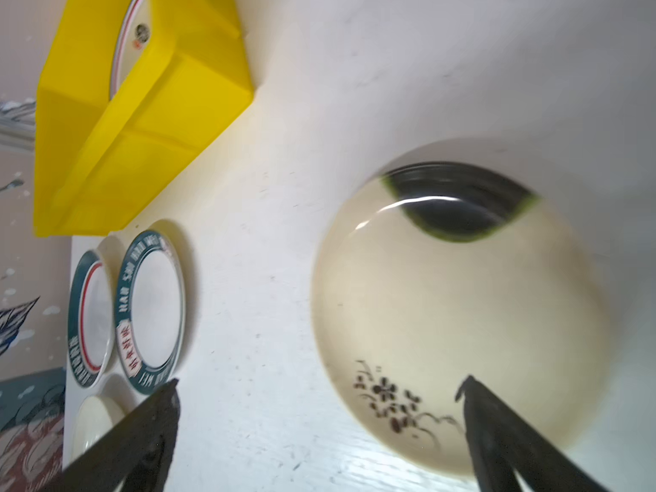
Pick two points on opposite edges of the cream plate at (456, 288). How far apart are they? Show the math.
Real size ≈ 15.9 cm
Edges: (320, 355), (591, 274)
Size in pixels = sqrt((591 - 320)^2 + (355 - 274)^2) = 283 px
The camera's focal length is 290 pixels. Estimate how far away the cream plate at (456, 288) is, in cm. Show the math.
Depth = focal length * real size / size in pixels = 290 * 15.9 / 283 = 16.3 cm
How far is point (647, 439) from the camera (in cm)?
11.6
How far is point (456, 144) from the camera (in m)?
0.168
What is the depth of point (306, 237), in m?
0.229
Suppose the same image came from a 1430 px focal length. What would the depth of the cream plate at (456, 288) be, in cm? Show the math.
Depth = focal length * real size / size in pixels = 1430 * 15.9 / 283 = 80.3 cm
